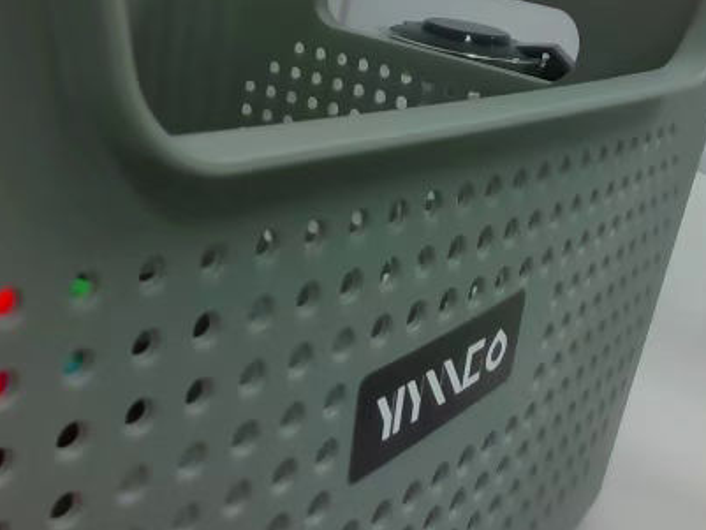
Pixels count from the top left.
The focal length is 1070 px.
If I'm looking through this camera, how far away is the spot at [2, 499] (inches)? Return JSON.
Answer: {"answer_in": 5.0}
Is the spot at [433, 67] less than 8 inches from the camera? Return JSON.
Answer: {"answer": false}
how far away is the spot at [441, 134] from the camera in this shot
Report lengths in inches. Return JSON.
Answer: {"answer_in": 6.2}
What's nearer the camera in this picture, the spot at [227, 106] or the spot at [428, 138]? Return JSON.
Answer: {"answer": "spot at [428, 138]"}
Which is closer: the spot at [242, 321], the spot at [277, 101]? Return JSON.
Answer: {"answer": "spot at [242, 321]"}
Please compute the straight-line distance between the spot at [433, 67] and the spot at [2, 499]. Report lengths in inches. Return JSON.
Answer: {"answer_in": 12.0}
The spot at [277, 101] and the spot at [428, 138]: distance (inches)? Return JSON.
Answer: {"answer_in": 11.5}
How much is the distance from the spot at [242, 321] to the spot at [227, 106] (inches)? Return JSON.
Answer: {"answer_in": 12.2}
